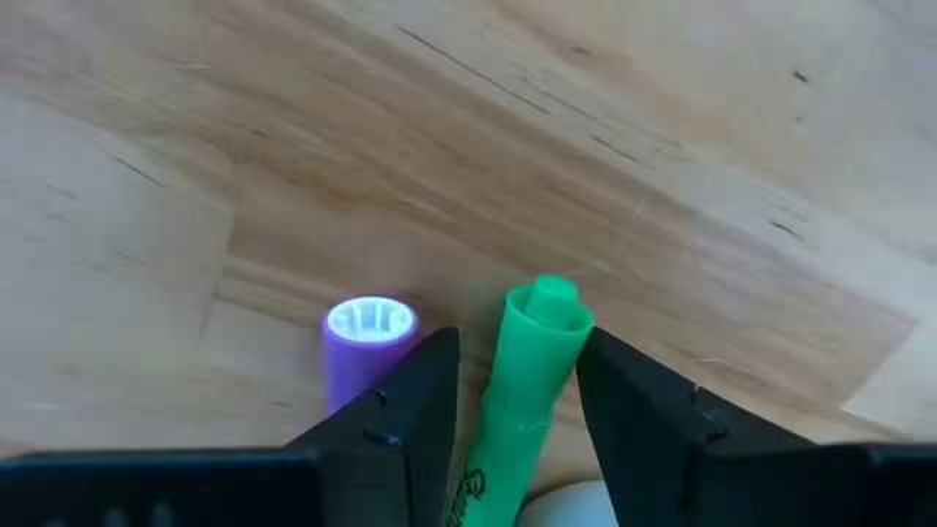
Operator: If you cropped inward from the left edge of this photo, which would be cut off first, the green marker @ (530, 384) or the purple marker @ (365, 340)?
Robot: The purple marker.
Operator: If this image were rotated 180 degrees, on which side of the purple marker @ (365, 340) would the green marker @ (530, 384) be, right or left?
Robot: Left.
